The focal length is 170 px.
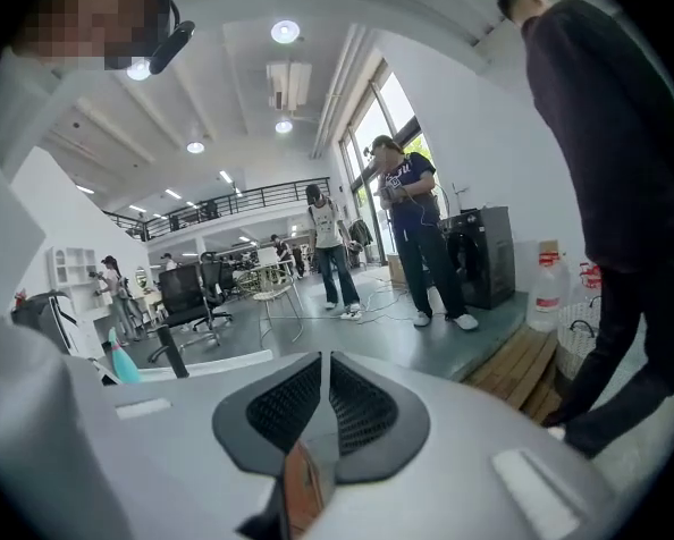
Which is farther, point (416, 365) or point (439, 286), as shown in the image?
point (439, 286)

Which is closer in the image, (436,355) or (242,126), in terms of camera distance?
(436,355)

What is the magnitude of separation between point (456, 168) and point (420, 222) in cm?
158.6

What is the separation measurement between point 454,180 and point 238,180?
21.907 feet

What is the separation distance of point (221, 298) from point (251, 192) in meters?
4.790

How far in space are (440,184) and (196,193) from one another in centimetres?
751.6

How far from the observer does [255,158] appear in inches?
210.32

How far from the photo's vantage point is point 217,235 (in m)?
5.692

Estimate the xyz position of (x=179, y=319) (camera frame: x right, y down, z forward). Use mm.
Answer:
(-1646, 534, 1364)

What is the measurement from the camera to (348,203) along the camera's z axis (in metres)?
5.307

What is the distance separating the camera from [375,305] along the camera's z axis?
1995 mm

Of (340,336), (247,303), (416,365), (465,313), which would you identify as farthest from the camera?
(247,303)

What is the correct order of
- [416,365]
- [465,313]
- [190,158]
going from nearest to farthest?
1. [416,365]
2. [465,313]
3. [190,158]

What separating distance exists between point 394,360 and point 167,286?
8.135ft

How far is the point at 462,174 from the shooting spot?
1.838 meters

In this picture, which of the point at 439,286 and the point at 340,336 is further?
the point at 340,336

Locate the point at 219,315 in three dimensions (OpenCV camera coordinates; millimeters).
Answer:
(-1894, 759, 2382)

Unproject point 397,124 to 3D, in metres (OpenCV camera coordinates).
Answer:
(1.313, -3.025, 2.840)

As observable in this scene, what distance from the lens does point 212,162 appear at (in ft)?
15.715

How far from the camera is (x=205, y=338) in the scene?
6.088 ft

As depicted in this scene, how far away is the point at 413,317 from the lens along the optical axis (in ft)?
4.935

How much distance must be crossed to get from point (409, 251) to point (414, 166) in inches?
25.94

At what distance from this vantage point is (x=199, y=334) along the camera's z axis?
2.025m
